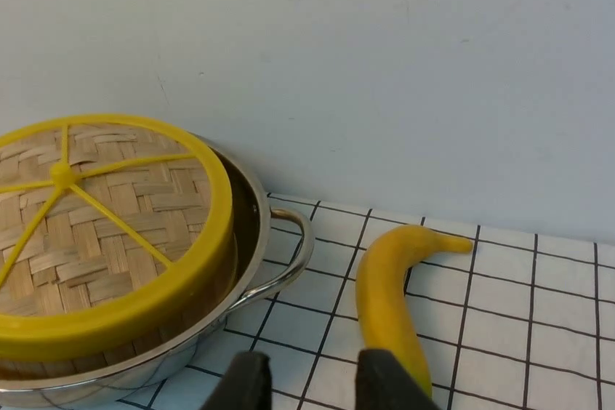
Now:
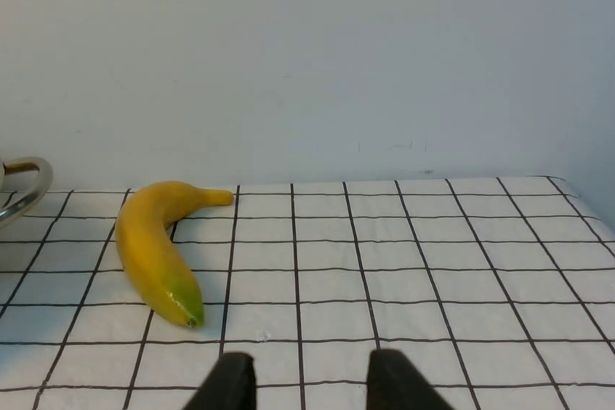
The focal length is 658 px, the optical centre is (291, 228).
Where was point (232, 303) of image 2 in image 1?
[457, 390]
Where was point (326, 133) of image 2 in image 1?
[589, 194]
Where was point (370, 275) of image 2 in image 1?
[607, 390]
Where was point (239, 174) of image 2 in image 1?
[482, 214]
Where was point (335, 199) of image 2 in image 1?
[582, 268]
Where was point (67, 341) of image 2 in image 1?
[305, 397]
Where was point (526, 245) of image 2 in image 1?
out of view
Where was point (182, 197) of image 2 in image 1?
[423, 247]
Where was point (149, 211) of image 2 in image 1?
[391, 270]
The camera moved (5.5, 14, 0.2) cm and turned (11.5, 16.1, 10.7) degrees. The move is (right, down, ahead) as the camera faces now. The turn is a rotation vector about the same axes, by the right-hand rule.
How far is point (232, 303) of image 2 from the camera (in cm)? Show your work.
In image 1: (457, 390)
Lens distortion: small
Corrected for the turn = (457, 390) rotated by (-11.5, -16.1, -10.7) degrees = (314, 512)
Shift in y = 512 - 303 = 209 px
Pixels from centre = 512 - 228 = 284 px
Depth = (focal length · move down - pixels from centre · move ahead) / shift = (658 · 14 - 284 · 0.2) / 209 = (9212 - 56.8) / 209 = 9155.2 / 209 = 43.8 cm
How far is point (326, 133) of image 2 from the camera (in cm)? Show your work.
In image 1: (589, 194)
Lens distortion: small
Corrected for the turn = (589, 194) rotated by (-11.5, -16.1, -10.7) degrees = (389, 290)
Shift in y = 290 - 133 = 157 px
Pixels from centre = 290 - 228 = 62 px
Depth = (focal length · move down - pixels from centre · move ahead) / shift = (658 · 14 - 62 · 0.2) / 157 = (9212 - 12.4) / 157 = 9199.6 / 157 = 58.6 cm
